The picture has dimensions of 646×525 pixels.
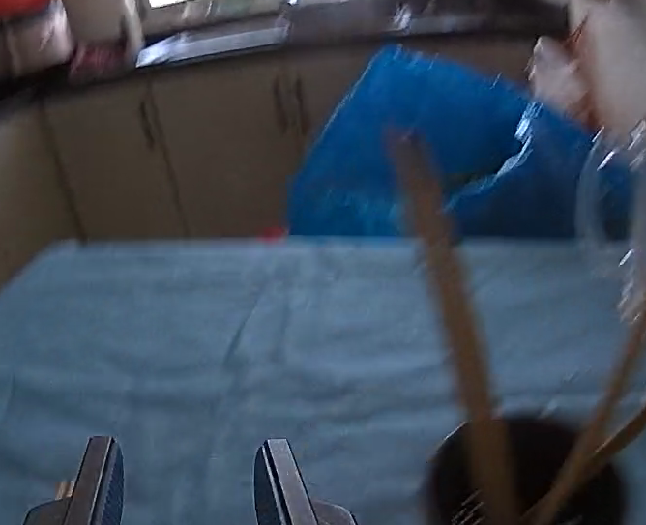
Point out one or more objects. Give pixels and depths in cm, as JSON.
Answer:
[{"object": "black cup", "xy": [530, 490], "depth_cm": 22.3}]

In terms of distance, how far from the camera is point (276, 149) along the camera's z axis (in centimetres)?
152.3

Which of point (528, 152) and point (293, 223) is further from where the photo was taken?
point (293, 223)

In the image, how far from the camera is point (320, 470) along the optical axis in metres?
0.334

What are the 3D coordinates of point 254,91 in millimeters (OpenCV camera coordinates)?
(-159, -432, 1452)

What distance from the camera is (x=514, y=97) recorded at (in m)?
0.758

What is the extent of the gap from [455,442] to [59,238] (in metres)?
1.656

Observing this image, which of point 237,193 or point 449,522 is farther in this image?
point 237,193

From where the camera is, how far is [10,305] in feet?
1.762

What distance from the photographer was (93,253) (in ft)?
2.017

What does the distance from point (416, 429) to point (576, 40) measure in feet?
3.733

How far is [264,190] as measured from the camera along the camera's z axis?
5.211ft

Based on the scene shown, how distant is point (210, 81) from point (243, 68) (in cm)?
9.5

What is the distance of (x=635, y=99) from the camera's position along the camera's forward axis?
89.1 centimetres

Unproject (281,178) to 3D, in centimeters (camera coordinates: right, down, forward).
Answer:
(-10.5, -22.2, 156.4)

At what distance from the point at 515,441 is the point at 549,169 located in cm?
44.7

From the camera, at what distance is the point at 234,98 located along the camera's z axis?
146.9cm

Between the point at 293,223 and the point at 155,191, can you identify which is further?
the point at 155,191
